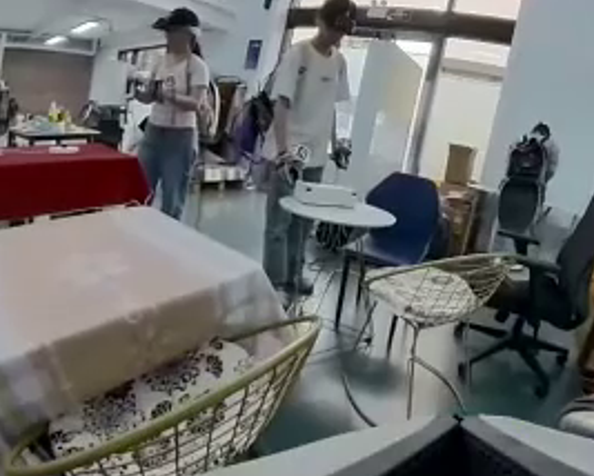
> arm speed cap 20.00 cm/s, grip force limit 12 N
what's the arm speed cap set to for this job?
20.00 cm/s
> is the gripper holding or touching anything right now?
Nothing that I can see
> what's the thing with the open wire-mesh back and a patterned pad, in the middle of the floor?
It's a wire-frame chair with a patterned seat cushion.
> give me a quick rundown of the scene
It's an indoor workspace with two people in caps and light T-shirts standing beyond a table with a pale cloth. There's a small round white table with a white box-like item on it, and several chairs around, including wire-frame, blue and black ones. A table with a red cloth is on the left, and there's a glazed doorway at the back.
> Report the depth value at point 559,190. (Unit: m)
~2.66 m
